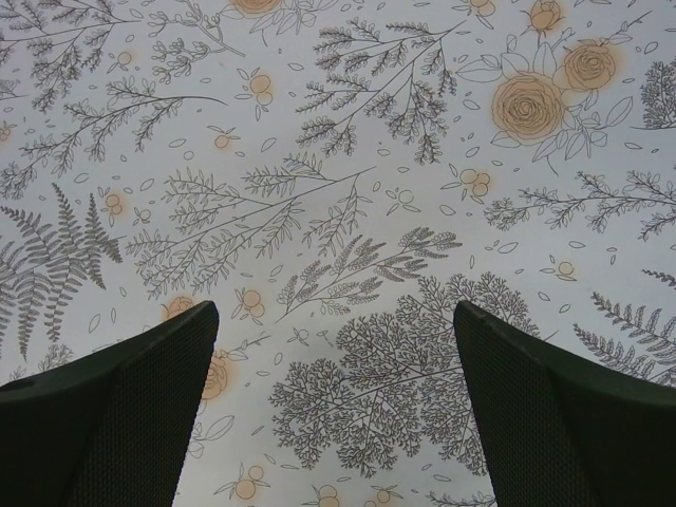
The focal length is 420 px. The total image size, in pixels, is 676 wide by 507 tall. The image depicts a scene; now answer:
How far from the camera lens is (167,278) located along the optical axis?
24.7 centimetres

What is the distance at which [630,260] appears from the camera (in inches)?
8.59

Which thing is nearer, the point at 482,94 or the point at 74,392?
the point at 74,392

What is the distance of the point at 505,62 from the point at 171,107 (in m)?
0.20

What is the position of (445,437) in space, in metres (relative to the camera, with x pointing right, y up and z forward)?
(0.057, -0.096, 0.221)

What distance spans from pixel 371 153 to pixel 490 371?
0.16m

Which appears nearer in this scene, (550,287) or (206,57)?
(550,287)

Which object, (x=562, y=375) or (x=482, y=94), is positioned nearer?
(x=562, y=375)

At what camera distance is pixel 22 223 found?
26.2 cm

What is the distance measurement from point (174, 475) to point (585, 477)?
0.322ft

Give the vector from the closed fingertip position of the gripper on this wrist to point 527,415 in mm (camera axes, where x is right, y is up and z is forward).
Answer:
(43, -16, -58)

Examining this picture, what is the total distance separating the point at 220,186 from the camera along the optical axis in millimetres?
249

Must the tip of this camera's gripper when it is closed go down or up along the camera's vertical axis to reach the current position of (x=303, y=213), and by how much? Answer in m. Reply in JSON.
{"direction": "up", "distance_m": 0.045}

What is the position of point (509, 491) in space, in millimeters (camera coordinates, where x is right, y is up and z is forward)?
(42, -58, 102)

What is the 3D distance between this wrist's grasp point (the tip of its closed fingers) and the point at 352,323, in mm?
85

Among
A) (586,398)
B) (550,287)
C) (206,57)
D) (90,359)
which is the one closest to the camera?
(586,398)

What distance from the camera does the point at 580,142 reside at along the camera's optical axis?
0.744 ft

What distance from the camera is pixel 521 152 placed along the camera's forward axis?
0.23 m

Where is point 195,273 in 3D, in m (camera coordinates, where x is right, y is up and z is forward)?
(-0.084, -0.009, 0.246)

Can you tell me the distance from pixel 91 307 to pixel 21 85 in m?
0.16

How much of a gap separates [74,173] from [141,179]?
0.05 metres

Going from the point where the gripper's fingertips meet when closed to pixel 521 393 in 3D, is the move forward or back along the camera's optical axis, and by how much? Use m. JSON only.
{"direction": "back", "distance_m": 0.054}

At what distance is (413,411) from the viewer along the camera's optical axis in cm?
22.4

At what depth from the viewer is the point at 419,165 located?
0.24 metres

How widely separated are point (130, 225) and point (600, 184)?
273 millimetres

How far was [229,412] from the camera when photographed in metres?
0.24

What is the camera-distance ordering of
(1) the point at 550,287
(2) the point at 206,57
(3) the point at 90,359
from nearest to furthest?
1. (3) the point at 90,359
2. (1) the point at 550,287
3. (2) the point at 206,57
